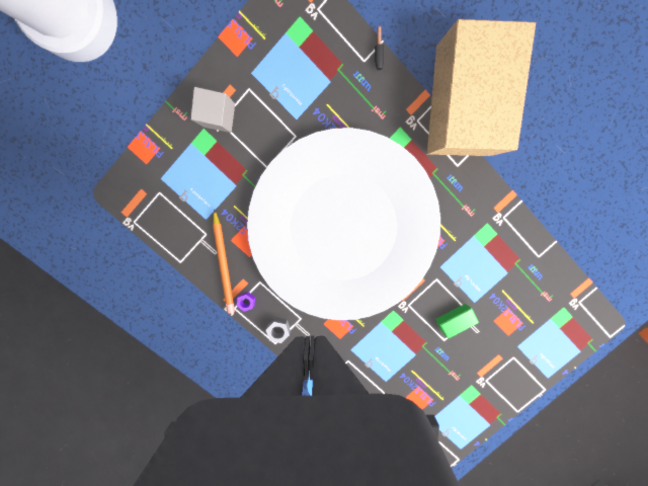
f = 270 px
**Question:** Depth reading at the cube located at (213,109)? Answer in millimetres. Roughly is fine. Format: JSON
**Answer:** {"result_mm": 268}

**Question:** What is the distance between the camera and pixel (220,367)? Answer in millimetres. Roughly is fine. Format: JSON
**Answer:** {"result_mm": 354}

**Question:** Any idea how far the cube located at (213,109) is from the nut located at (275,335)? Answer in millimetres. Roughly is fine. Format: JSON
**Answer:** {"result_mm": 264}

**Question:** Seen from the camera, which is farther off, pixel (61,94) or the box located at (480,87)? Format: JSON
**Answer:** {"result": "pixel (61,94)"}

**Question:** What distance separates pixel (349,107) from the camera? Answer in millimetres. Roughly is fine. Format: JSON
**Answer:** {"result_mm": 299}

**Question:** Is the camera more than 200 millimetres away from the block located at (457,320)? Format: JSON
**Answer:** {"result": true}

